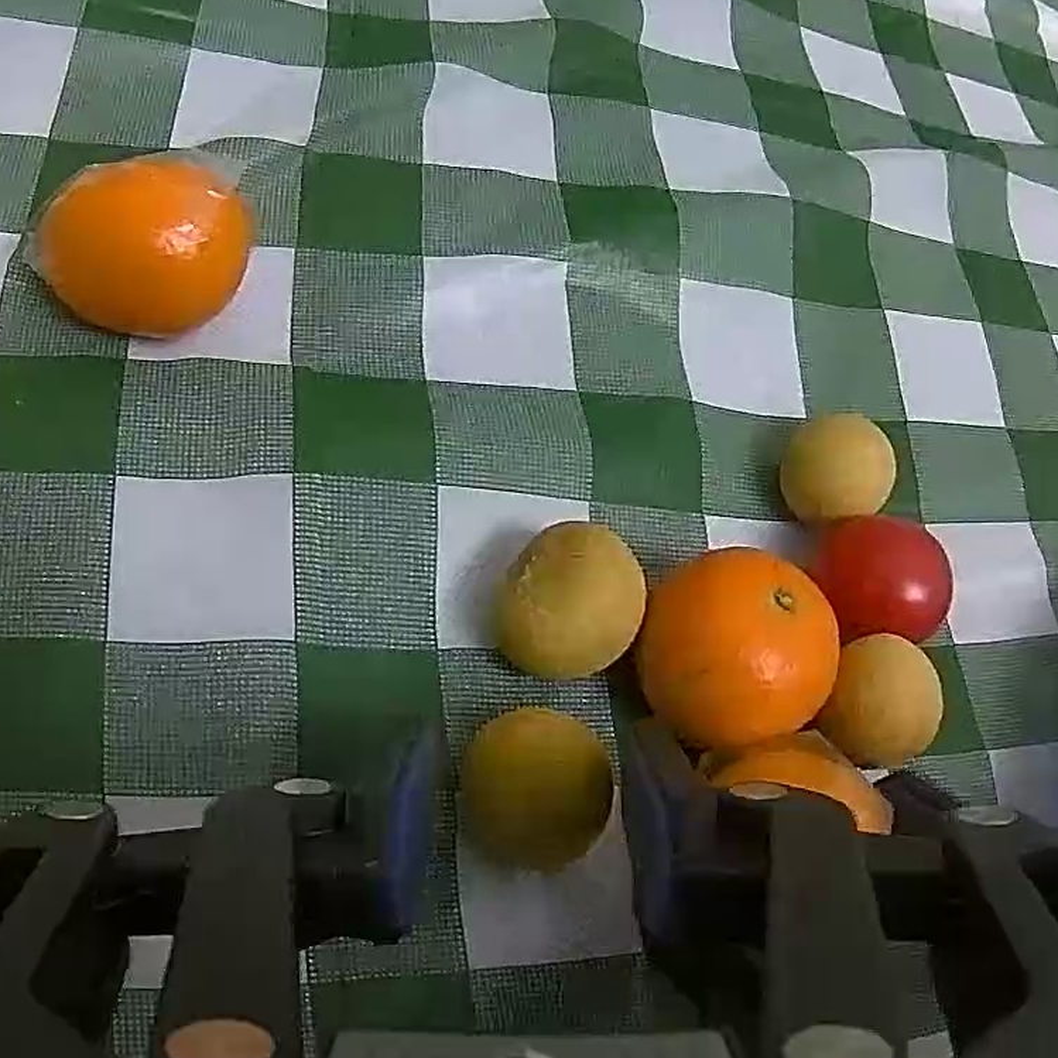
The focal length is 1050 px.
**If my eyes are on the orange located at (143, 243) and I'm where the camera is, should I glance right or left to spot the small yellow fruit located at (567, 613)?**
Right

**If the wrist camera were aimed at the small yellow fruit located at (567, 613), which way should it pan to aim at the orange located at (143, 243), right or left?**
Left

